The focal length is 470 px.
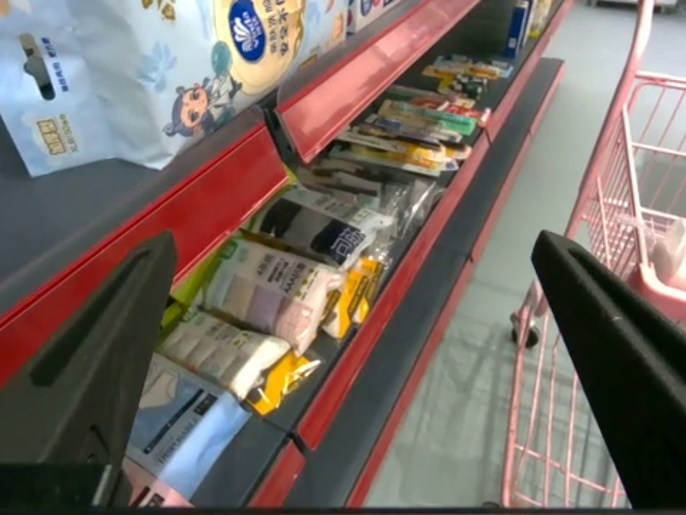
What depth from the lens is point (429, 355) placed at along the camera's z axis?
1.125m

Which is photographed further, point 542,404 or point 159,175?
point 542,404

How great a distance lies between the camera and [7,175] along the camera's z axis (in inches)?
9.21

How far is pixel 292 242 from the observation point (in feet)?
2.278

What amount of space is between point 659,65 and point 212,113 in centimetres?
300.9

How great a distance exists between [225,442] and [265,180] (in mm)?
380

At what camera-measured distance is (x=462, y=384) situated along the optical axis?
1178mm

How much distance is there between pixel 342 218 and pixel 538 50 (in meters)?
1.105

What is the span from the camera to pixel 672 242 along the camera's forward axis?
0.490 meters

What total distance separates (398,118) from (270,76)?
897mm

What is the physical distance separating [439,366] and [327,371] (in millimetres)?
643

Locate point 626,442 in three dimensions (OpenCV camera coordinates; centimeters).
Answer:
(5.5, 3.6, 9.2)

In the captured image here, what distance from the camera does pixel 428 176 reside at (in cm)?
94.5

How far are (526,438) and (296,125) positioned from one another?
101.0 centimetres

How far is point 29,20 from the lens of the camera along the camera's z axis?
0.198 meters

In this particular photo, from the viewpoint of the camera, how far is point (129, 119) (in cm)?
22.6

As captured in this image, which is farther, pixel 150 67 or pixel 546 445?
pixel 546 445

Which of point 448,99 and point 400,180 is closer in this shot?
point 400,180

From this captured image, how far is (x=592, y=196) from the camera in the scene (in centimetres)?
77.0

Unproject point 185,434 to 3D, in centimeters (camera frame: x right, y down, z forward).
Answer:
(-17.8, 19.9, 51.5)

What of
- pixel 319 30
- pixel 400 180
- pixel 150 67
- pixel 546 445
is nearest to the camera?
pixel 150 67

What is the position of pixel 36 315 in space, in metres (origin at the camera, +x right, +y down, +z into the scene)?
(-0.120, 0.023, 0.178)

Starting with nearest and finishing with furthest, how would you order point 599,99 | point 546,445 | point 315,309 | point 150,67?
point 150,67 → point 315,309 → point 546,445 → point 599,99
